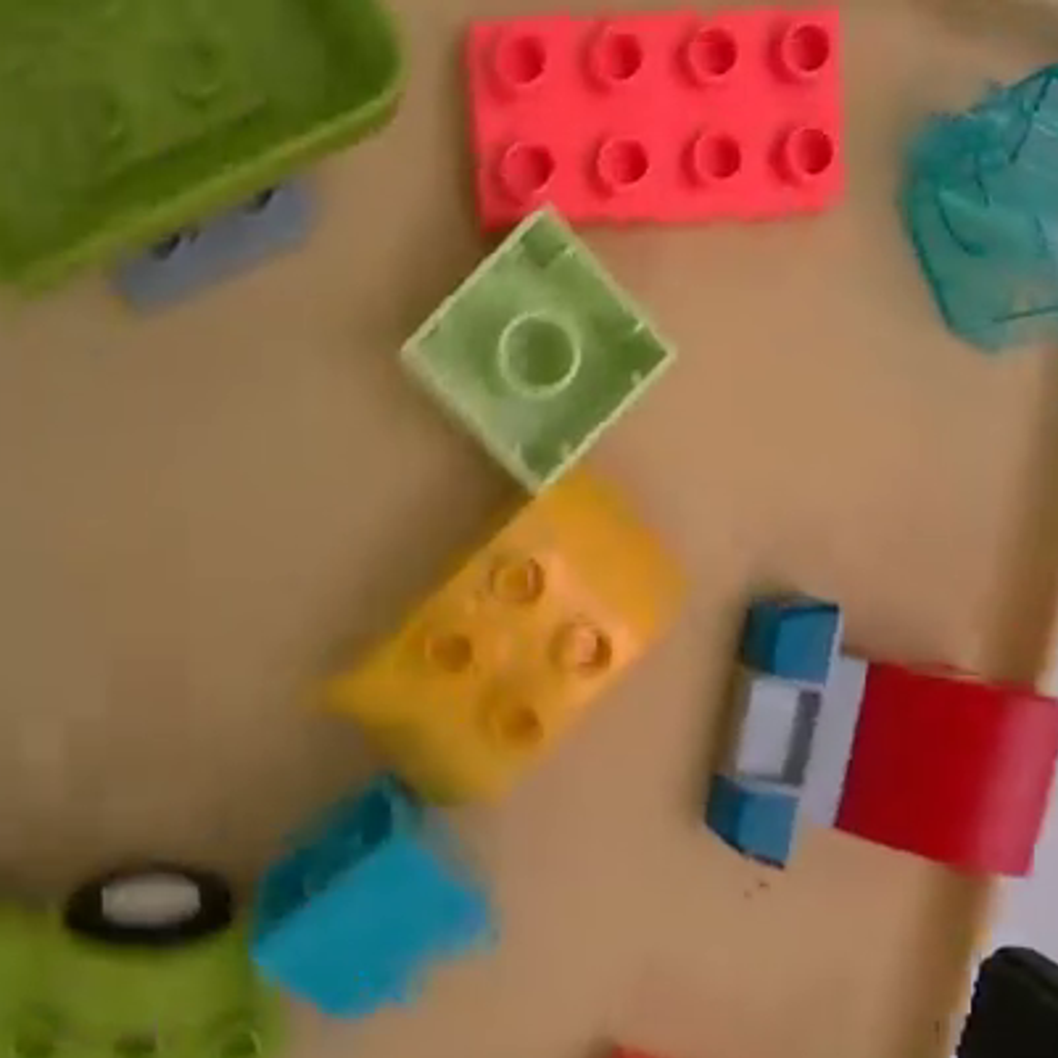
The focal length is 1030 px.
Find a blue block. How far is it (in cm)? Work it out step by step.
Position in the image: (365, 906)
Opposite edges: (305, 839), (421, 986)
Apparent size = √((421 - 305)² + (986 - 839)²) = 187 px
Real size ≈ 3.2 cm
Distance = focal length × real size / apparent size = 1030 × 3.2 / 187 = 17.6 cm
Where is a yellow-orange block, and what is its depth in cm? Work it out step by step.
Position in the image: (510, 642)
Opposite edges: (390, 760), (645, 530)
Apparent size = √((645 - 390)² + (760 - 530)²) = 343 px
Real size ≈ 6.0 cm
Distance = focal length × real size / apparent size = 1030 × 6.0 / 343 = 18.0 cm
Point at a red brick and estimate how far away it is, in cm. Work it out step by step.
Position in the image: (658, 112)
Opposite edges: (470, 125), (842, 111)
Apparent size = √((842 - 470)² + (125 - 111)²) = 372 px
Real size ≈ 6.4 cm
Distance = focal length × real size / apparent size = 1030 × 6.4 / 372 = 17.7 cm
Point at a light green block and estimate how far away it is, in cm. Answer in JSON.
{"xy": [542, 349], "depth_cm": 16.5}
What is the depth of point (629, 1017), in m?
0.211
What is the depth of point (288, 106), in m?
0.154
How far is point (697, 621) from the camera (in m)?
0.199
